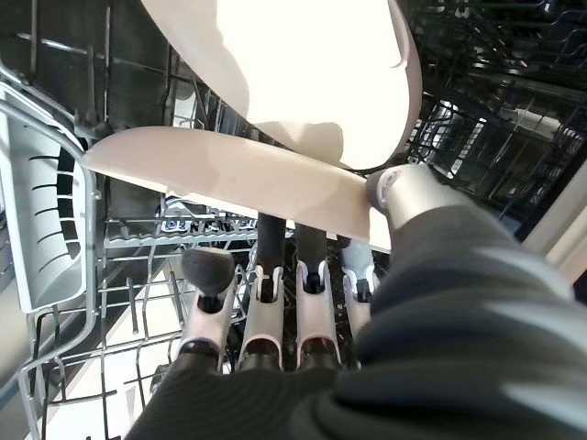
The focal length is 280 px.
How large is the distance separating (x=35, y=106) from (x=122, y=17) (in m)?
0.078

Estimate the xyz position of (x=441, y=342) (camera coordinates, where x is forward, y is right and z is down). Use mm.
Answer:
(46, 25, 19)

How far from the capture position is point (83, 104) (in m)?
0.184

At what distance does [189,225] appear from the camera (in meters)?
0.234

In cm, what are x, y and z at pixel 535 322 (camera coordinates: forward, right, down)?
(4.2, 3.6, 1.4)

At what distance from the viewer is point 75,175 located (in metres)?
0.206

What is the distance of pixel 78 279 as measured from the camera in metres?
0.223

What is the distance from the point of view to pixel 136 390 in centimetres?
31.6

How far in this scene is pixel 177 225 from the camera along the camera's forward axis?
22.8cm

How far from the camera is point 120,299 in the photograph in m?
0.273

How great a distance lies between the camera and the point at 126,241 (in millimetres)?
198

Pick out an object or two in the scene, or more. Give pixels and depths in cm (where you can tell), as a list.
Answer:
- white plate (220, 170)
- rack (120, 302): 27.6 cm
